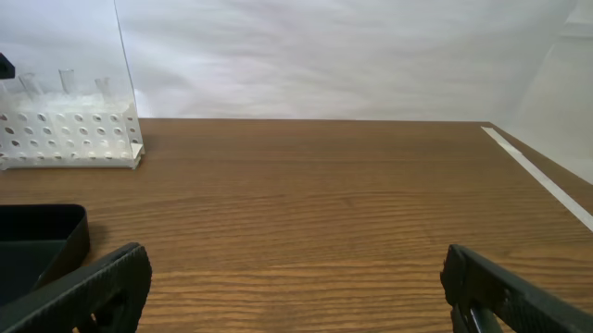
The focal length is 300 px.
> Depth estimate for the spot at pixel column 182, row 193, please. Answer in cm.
~40.0 centimetres
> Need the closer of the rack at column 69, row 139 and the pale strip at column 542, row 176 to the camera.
the rack
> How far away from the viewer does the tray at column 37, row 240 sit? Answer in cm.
~31.0 centimetres
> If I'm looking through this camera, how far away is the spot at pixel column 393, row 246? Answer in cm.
~34.3 centimetres
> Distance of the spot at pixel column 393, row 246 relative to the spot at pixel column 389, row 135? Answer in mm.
~308 millimetres
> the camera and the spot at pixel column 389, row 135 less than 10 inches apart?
no
